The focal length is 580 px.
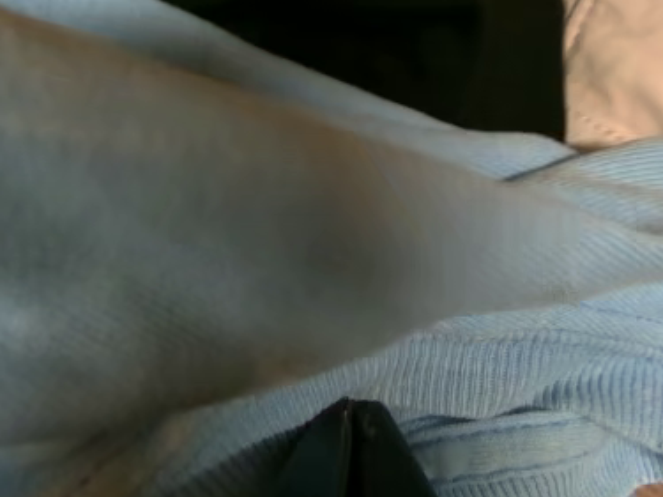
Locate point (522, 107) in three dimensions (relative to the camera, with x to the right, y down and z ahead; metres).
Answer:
(0.049, -0.036, 0.143)

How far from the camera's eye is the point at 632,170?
0.415 feet

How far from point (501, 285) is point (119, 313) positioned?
0.07 meters

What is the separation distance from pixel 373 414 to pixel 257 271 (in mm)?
40

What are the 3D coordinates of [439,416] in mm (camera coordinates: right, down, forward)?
(20, 31, 108)

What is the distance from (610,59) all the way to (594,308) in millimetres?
70

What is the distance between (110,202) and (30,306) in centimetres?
2.4

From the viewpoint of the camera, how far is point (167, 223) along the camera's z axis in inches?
4.47

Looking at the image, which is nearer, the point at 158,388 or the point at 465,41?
the point at 158,388

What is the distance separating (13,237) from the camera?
0.11 meters

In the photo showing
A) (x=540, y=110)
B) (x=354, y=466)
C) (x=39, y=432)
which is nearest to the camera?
(x=354, y=466)

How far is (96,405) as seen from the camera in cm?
10.6

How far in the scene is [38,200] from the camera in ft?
0.36

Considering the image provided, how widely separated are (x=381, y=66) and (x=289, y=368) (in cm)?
8.4

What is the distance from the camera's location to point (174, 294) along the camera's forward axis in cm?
11.1

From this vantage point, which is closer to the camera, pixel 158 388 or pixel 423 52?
pixel 158 388

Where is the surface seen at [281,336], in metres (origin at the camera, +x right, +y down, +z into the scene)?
(-0.009, 0.017, 0.111)

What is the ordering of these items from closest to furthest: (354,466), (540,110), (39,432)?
(354,466) < (39,432) < (540,110)

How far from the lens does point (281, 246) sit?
0.12 metres

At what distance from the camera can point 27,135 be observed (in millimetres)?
112

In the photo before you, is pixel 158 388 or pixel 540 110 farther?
pixel 540 110

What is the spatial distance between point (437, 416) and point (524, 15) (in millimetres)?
104

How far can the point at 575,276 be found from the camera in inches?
4.43
